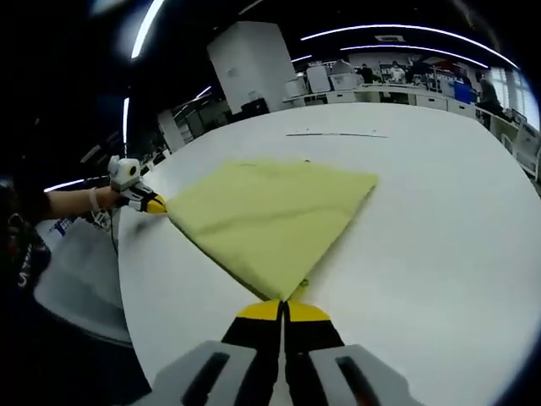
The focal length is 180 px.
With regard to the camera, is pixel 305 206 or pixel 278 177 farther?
pixel 278 177

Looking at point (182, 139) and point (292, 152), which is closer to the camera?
point (292, 152)

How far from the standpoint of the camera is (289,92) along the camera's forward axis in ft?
7.113

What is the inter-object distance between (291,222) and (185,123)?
6661 mm

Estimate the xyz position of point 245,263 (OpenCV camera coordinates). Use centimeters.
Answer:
(-3.2, 4.3, 16.0)

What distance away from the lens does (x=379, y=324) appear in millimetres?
91

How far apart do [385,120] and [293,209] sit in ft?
1.556

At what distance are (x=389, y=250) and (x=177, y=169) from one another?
0.800m

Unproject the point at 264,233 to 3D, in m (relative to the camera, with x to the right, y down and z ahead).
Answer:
(-0.016, 0.017, 0.180)

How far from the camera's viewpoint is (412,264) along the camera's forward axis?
0.372ft

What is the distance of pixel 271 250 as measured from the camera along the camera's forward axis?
0.521 ft

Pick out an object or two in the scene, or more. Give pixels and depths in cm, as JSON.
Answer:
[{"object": "strip", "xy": [338, 134], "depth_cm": 39.2}, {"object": "white pillar", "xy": [254, 68], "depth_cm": 199.2}]

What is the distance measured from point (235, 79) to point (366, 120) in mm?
2903

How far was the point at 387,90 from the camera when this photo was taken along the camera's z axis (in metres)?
1.484

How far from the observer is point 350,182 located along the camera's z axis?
0.207m

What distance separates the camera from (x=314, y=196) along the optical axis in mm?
203

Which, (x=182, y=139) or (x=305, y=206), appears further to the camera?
(x=182, y=139)

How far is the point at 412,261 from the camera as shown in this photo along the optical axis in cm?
11.4
